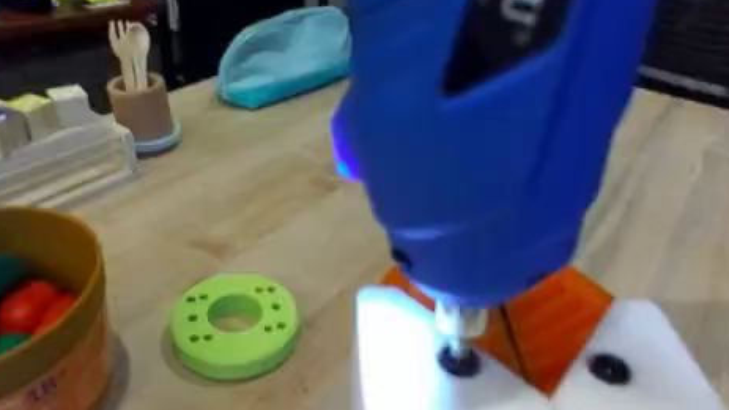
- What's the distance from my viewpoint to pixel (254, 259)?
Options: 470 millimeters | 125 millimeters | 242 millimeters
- 470 millimeters
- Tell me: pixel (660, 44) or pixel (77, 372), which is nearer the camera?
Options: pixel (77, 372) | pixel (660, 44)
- pixel (77, 372)
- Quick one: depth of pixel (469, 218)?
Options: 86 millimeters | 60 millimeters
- 86 millimeters
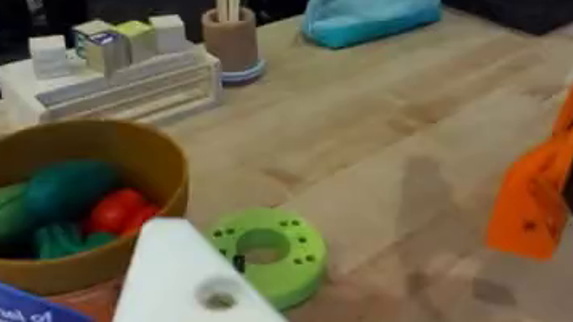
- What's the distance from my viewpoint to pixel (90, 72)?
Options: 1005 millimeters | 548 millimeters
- 548 millimeters
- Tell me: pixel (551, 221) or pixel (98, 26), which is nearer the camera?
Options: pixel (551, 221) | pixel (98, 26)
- pixel (551, 221)
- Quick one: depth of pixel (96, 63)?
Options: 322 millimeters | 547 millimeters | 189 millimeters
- 547 millimeters
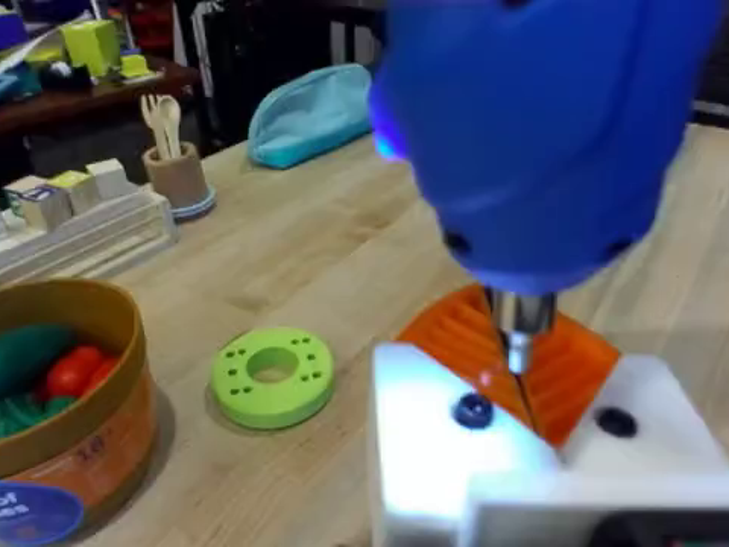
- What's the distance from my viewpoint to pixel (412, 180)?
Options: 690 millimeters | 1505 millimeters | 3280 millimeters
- 690 millimeters
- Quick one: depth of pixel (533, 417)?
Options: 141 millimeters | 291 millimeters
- 141 millimeters
